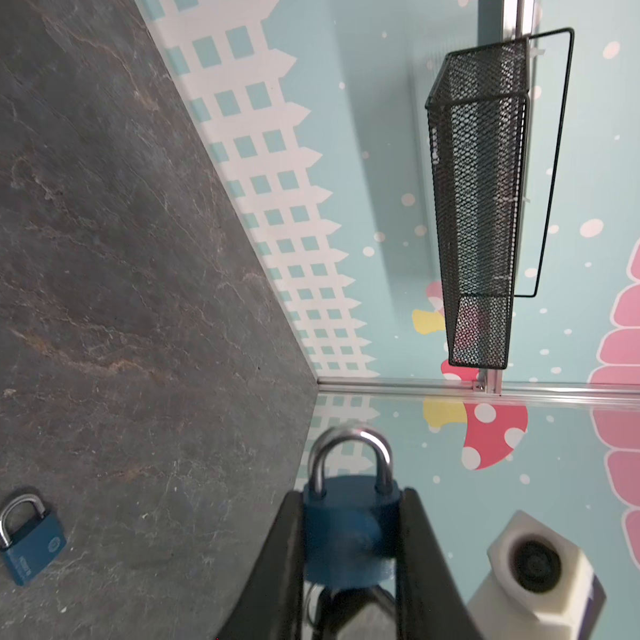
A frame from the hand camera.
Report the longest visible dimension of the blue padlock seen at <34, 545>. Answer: 6 cm
